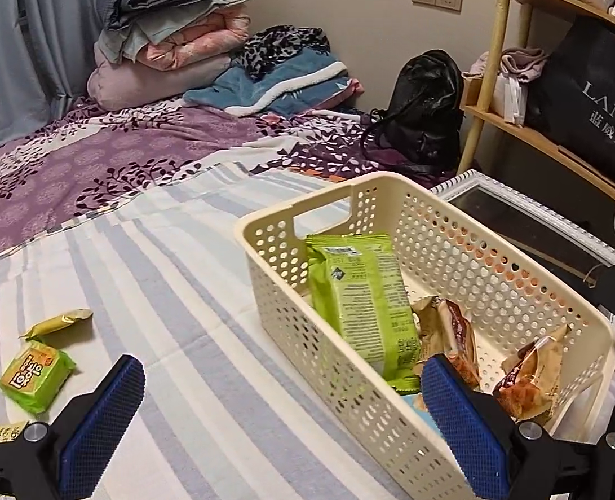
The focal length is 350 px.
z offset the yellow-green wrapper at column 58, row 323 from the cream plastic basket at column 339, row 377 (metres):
0.053
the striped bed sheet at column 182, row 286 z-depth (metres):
0.357
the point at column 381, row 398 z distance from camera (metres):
0.172
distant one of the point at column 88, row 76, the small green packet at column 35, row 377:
point at column 88, row 76
